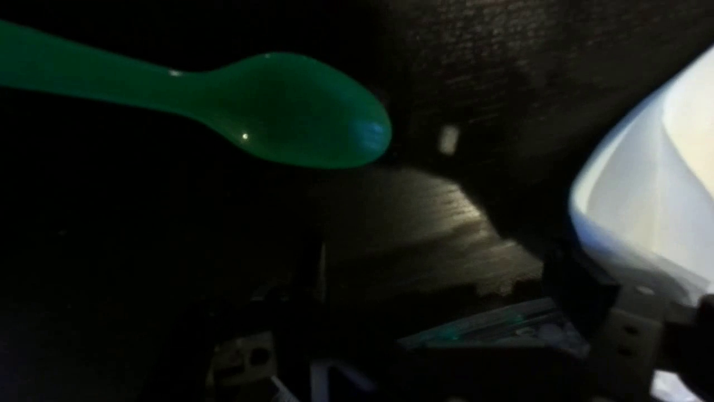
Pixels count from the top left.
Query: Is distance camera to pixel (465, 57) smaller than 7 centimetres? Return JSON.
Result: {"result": false}
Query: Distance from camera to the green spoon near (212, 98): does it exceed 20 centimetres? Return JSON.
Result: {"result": false}
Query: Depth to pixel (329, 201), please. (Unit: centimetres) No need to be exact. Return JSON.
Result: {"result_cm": 15}
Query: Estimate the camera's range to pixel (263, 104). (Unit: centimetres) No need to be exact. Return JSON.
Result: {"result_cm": 11}
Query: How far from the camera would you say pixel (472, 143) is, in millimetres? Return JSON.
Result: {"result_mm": 145}
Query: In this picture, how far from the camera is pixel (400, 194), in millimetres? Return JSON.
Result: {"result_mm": 152}
